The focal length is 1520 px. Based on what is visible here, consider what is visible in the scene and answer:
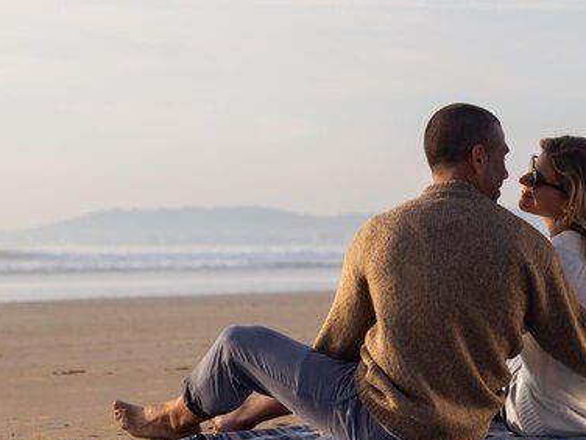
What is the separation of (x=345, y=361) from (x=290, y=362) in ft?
0.75

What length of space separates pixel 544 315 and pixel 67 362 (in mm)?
6880

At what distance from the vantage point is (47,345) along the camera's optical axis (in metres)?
13.6

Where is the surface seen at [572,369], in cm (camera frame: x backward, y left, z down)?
(-591, -109, 58)

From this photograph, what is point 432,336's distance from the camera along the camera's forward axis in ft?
18.4

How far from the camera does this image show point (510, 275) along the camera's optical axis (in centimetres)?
559

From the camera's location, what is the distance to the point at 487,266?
5.58m

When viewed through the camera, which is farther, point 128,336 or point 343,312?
point 128,336

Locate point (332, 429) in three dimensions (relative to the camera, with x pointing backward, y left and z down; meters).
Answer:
(-6.00, -0.16, 0.83)

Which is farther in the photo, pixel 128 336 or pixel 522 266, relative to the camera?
pixel 128 336

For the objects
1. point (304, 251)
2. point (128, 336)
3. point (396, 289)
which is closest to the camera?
point (396, 289)

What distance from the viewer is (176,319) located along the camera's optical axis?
55.3 ft

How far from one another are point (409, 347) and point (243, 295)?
16.7 meters

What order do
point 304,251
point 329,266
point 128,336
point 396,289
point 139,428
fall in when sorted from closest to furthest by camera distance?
point 396,289
point 139,428
point 128,336
point 329,266
point 304,251

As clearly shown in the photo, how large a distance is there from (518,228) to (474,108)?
18.7 inches

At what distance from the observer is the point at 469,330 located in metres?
5.62

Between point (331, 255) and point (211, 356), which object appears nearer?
point (211, 356)

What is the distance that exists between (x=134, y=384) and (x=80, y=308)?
8705mm

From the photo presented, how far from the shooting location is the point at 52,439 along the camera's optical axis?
288 inches

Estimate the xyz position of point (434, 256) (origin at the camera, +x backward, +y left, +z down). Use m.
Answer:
(-5.59, -0.52, 0.13)

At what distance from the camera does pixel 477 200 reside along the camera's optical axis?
563 centimetres

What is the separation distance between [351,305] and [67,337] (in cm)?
895

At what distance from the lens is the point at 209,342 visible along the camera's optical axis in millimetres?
13783
